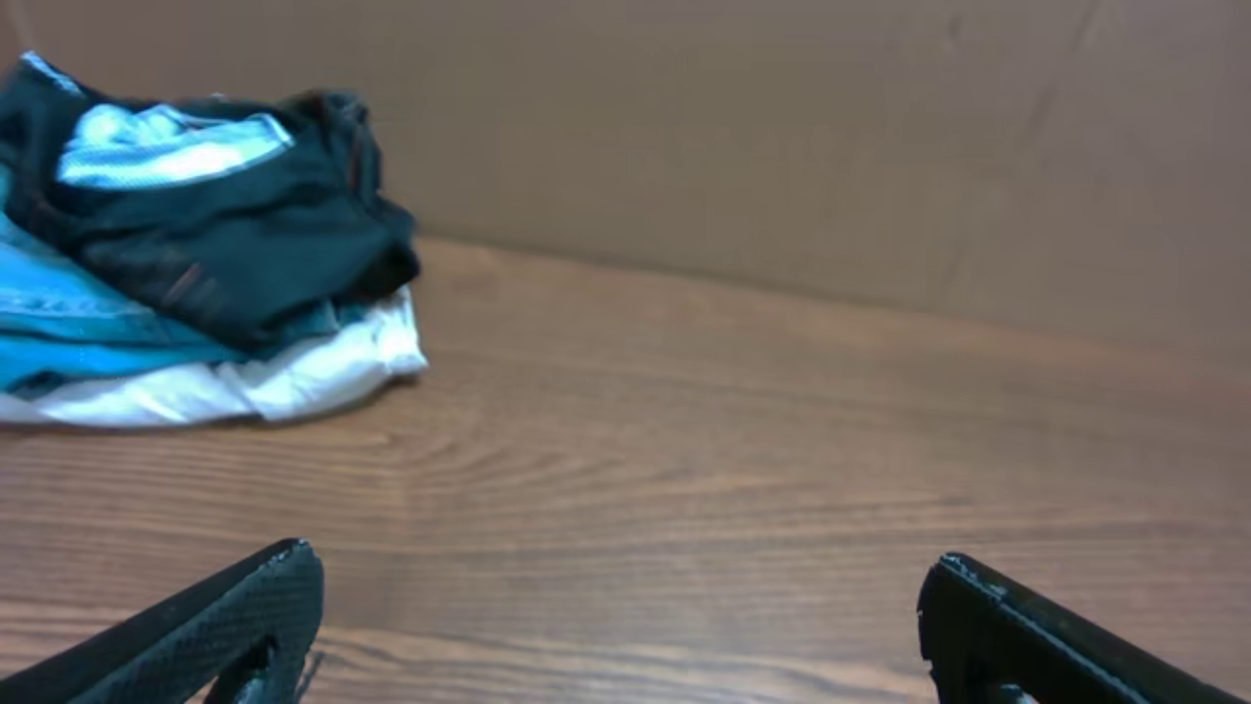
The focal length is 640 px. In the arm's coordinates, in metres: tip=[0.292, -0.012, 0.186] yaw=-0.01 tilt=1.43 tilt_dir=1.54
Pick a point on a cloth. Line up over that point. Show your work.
Cloth: pixel (333, 370)
Where the gripper would land: below the picture
Gap right in the picture ≈ -0.142 m
Gap up in the picture ≈ 0.233 m
Picture right, in the arm's axes = (cos(yaw), sin(yaw)) = (cos(-0.01), sin(-0.01)) = (1.000, -0.010)
Picture up, in the arm's axes = (-sin(yaw), cos(yaw)) = (0.010, 1.000)
Move = gap right × picture right + gap up × picture up = -0.142 × (1.000, -0.010) + 0.233 × (0.010, 1.000) = (-0.140, 0.234) m
Target = tip + move = (0.292, -0.012) + (-0.140, 0.234) = (0.152, 0.222) m
Distance to move = √((-0.140)² + 0.234²) = 0.273 m
Lined up to begin with (within 0.02 m)? 0.273 ≥ 0.02, so no
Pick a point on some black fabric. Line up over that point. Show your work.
Black fabric: pixel (258, 243)
Where the gripper would land: below the picture
Gap right in the picture ≈ -0.189 m
Gap up in the picture ≈ 0.260 m
Picture right, in the arm's axes = (cos(yaw), sin(yaw)) = (cos(-0.01), sin(-0.01)) = (1.000, -0.010)
Picture up, in the arm's axes = (-sin(yaw), cos(yaw)) = (0.010, 1.000)
Move = gap right × picture right + gap up × picture up = -0.189 × (1.000, -0.010) + 0.260 × (0.010, 1.000) = (-0.186, 0.262) m
Target = tip + move = (0.292, -0.012) + (-0.186, 0.262) = (0.106, 0.250) m
Distance to move = √((-0.186)² + 0.262²) = 0.321 m
Lined up to begin with (within 0.02 m)? 0.321 ≥ 0.02, so no
